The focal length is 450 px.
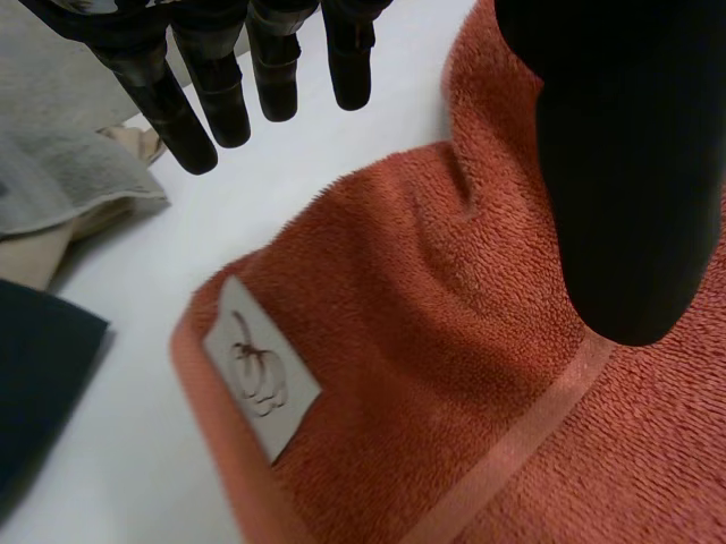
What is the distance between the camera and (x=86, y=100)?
0.552 metres

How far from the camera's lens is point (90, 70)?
0.538m

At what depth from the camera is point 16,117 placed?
52.0 centimetres

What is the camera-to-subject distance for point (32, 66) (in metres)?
0.506
